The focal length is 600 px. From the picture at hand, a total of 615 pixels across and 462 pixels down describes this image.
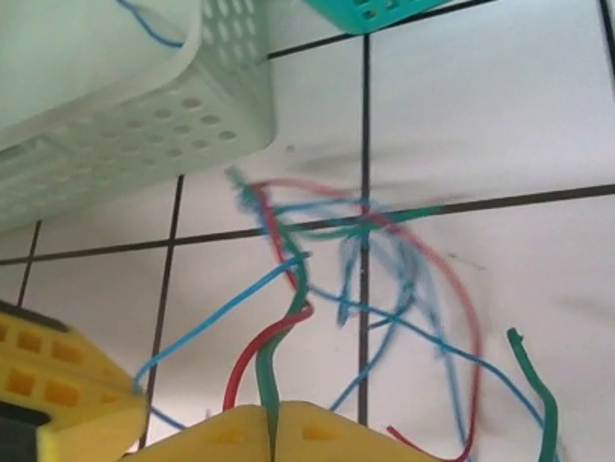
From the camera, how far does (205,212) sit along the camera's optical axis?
0.291 m

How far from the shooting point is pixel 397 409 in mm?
221

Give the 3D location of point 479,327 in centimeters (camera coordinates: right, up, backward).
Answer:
(6.1, -3.5, -22.0)

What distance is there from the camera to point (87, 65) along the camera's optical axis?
37.4 centimetres

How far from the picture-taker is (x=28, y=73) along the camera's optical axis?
15.72 inches

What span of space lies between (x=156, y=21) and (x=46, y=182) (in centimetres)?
13.1

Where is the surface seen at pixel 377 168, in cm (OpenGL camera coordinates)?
(3.0, 2.7, -26.1)

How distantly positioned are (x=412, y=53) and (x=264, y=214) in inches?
3.94

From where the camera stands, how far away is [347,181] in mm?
265

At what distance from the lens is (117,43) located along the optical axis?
1.210ft

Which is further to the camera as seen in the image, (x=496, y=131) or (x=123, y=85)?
(x=496, y=131)

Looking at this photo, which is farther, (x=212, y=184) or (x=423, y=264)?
(x=212, y=184)

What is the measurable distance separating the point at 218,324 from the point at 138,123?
0.095m

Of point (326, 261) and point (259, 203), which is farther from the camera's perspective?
point (259, 203)

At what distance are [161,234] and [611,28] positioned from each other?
217 millimetres

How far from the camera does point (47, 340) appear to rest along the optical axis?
7.26 inches

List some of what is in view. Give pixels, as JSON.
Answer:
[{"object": "green cable", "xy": [264, 385]}]

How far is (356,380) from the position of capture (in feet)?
0.756
